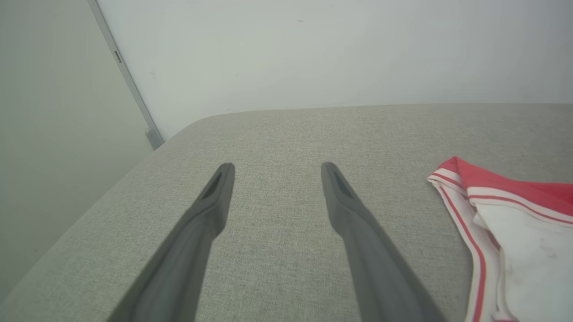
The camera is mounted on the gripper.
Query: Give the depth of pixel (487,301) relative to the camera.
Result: About 14.9 centimetres
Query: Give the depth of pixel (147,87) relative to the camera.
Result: About 77.9 centimetres
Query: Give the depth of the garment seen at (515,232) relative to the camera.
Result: About 16.0 centimetres
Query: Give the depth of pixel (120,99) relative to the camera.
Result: About 72.8 centimetres
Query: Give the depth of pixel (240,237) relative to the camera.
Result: About 22.2 centimetres
